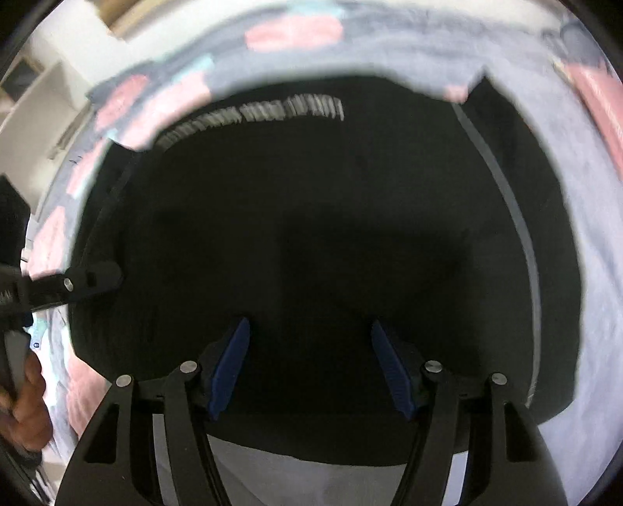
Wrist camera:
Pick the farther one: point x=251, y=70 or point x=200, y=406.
Point x=251, y=70.
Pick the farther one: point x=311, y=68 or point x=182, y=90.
Point x=182, y=90.
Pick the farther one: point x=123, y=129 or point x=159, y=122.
Point x=123, y=129.
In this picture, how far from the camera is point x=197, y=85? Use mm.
~360 mm.
